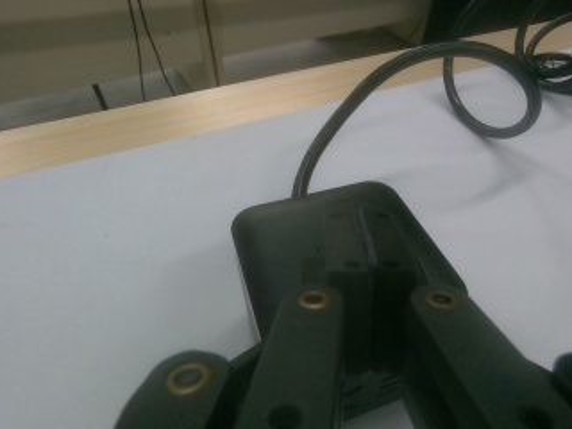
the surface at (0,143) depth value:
0.306 m
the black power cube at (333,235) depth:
0.090 m
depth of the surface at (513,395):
0.048 m
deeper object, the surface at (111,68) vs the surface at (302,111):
The surface at (111,68)
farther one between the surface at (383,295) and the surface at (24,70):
The surface at (24,70)
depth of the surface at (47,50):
1.139 m
